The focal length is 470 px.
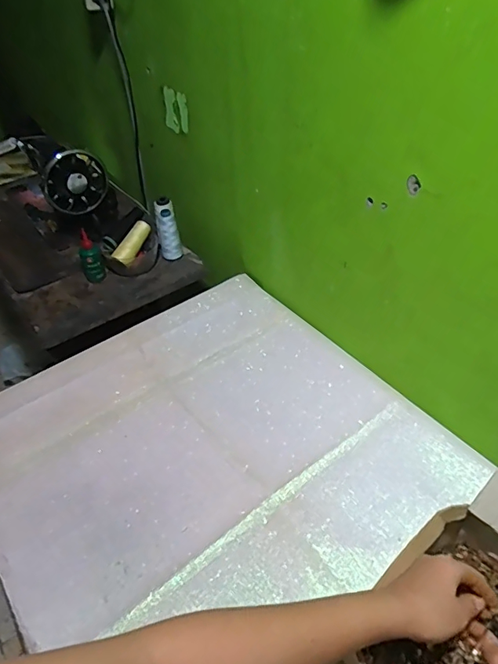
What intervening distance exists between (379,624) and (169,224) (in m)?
0.839

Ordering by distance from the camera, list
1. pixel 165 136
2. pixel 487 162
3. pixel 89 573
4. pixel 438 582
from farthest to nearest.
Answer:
pixel 165 136 → pixel 89 573 → pixel 487 162 → pixel 438 582

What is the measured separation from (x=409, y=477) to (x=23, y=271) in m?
0.888

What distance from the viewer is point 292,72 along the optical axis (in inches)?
27.53

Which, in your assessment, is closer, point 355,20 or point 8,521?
point 355,20

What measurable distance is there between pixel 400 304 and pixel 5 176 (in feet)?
4.210

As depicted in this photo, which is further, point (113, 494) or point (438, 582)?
point (113, 494)

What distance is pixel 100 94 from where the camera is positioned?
129.1cm

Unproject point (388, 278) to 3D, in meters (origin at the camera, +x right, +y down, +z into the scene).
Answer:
(0.201, -0.078, 0.688)

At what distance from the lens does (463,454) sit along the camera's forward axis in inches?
26.83

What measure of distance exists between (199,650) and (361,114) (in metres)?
0.603

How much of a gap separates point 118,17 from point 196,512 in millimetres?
982

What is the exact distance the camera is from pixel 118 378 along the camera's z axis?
83.1cm

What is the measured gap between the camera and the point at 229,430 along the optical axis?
73.6 centimetres

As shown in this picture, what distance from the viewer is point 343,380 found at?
0.793 metres

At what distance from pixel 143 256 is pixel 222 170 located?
10.13 inches

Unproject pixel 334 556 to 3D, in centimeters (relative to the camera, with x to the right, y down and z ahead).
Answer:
(10.6, 27.9, 59.7)

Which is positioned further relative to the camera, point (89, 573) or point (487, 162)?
point (89, 573)

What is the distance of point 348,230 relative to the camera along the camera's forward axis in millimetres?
715

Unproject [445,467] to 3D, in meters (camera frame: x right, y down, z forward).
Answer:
(0.275, 0.189, 0.671)

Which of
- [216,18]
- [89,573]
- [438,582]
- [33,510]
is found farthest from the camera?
[216,18]

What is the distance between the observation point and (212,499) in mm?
650

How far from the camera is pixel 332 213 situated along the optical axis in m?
0.730
